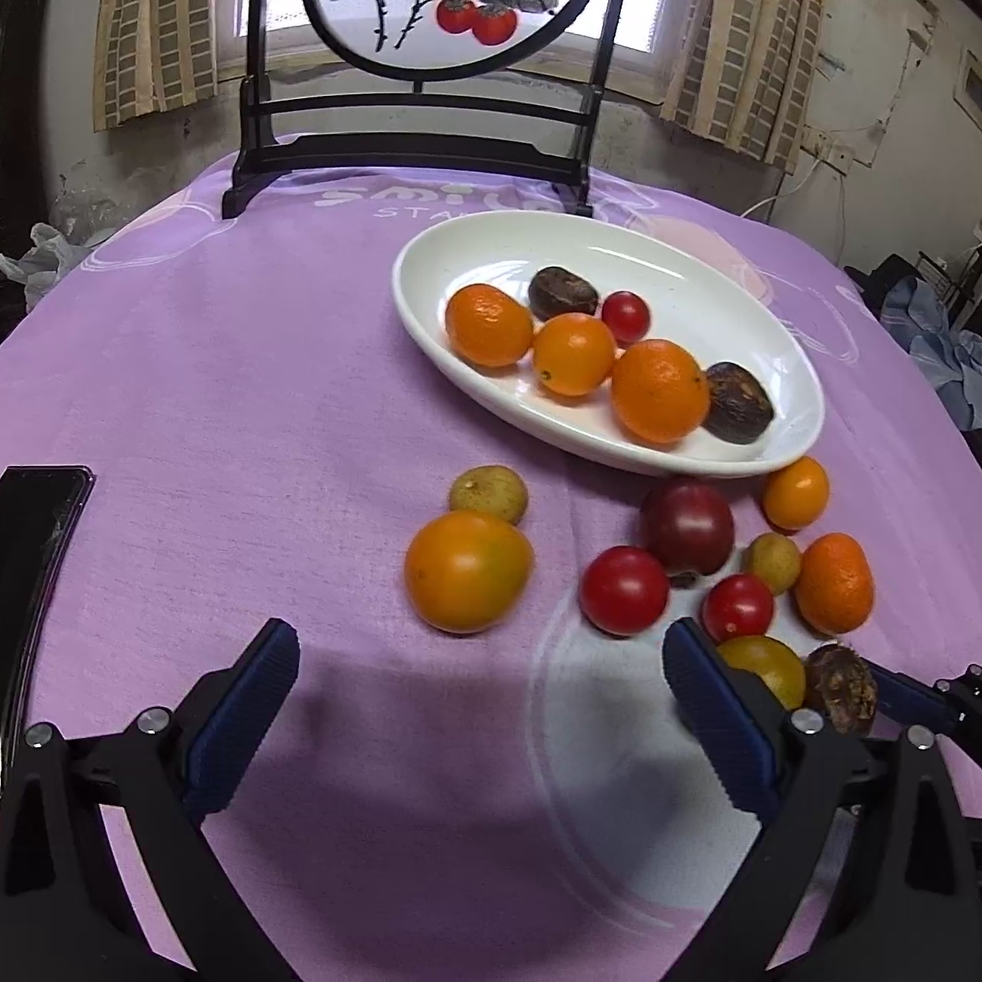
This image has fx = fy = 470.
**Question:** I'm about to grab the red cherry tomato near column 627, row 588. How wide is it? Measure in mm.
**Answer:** Around 29 millimeters.

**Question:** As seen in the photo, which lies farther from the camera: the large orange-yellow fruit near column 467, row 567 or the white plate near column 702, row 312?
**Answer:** The white plate.

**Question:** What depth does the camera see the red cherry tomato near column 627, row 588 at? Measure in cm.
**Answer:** Around 14.1 centimeters.

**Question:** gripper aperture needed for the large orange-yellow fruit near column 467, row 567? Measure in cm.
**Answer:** Around 3.6 centimeters.

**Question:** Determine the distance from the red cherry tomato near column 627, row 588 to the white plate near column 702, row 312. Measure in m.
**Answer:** Around 0.251 meters.

